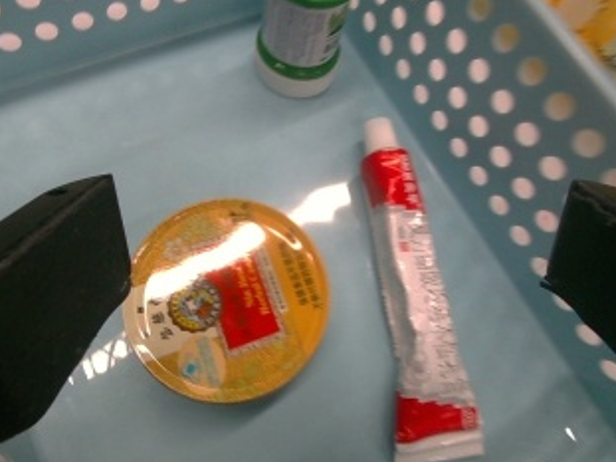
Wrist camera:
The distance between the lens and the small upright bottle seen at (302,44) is 17.8 centimeters.
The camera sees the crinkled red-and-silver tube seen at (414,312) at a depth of 15.8 centimeters.
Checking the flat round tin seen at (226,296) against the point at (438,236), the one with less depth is the flat round tin seen at (226,296).
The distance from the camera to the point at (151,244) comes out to 14.5 centimeters.
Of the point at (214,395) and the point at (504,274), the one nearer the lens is the point at (214,395).
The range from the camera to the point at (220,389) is 13.3 centimeters.
